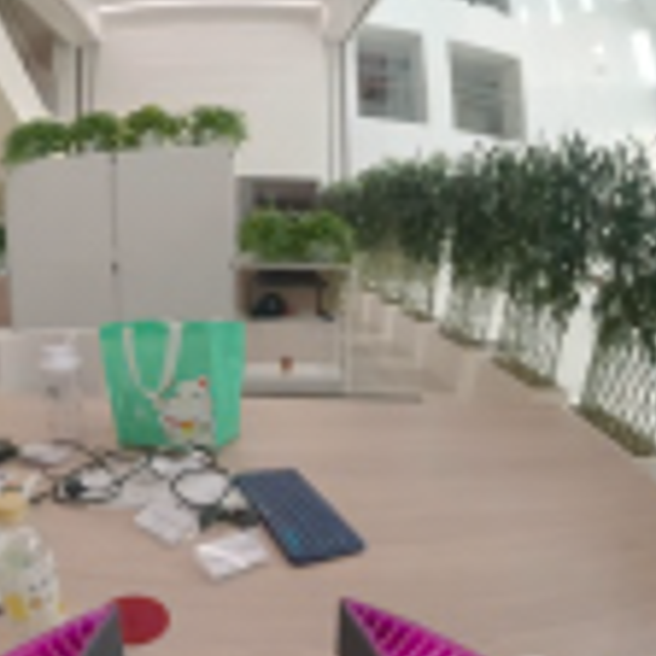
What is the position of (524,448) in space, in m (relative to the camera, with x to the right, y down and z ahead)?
(0.467, 0.257, 1.114)

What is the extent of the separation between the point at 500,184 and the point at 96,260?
8.964ft

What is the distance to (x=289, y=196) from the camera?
786.4cm

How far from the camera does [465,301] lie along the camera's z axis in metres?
4.02

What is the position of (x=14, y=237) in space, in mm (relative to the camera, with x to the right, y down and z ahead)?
(-2059, -699, 2972)

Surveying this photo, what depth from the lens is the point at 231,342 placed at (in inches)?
39.60

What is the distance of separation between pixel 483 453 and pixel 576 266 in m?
2.06

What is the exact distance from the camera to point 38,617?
0.45m

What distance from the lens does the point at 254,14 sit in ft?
24.20

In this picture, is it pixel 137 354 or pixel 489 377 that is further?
pixel 489 377

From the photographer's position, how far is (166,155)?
10.198 feet

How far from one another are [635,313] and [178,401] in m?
2.20

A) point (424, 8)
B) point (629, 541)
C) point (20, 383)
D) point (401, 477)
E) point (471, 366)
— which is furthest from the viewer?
point (424, 8)

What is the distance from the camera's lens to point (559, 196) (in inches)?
104.36

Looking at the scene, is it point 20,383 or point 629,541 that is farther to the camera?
point 20,383

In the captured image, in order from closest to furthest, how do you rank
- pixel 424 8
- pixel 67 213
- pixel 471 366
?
pixel 67 213
pixel 471 366
pixel 424 8

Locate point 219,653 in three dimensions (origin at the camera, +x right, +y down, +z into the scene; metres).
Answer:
(-0.106, 0.350, 0.466)

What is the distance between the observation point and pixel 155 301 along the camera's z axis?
3.25m

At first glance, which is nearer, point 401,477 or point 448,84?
point 401,477

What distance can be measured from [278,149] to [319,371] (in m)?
5.15

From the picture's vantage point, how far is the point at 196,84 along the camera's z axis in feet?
24.22

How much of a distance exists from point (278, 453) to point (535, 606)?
0.59m

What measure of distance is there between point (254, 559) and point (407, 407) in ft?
2.57
